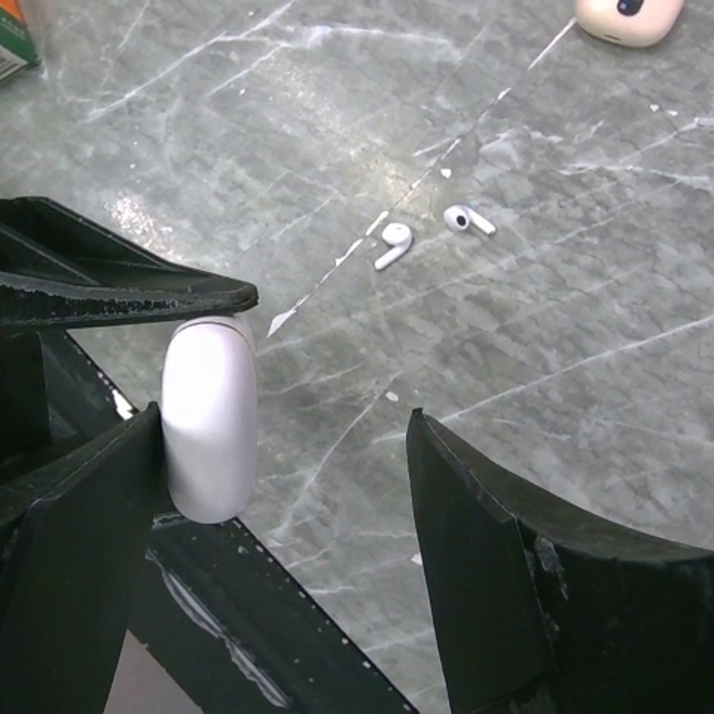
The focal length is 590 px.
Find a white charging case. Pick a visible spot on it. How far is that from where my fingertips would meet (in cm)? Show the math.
Where the fingertips would meet: at (282, 426), depth ≈ 14.9 cm
White charging case: at (208, 383), depth ≈ 13.9 cm
Ahead = object depth − fingertip depth = 13.9 − 14.9 = -1.0 cm
Right of the fingertips ≈ -1.7 cm
Down from the fingertips ≈ -1.2 cm
Total distance = √(ahead² + right² + down²) = √((-1.0)² + (-1.7)² + (-1.2)²) = 2.3 cm
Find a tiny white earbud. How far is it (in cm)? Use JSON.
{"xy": [397, 234], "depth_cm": 35.7}
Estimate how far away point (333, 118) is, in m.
0.371
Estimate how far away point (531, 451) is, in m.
0.359
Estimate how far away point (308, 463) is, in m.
0.387
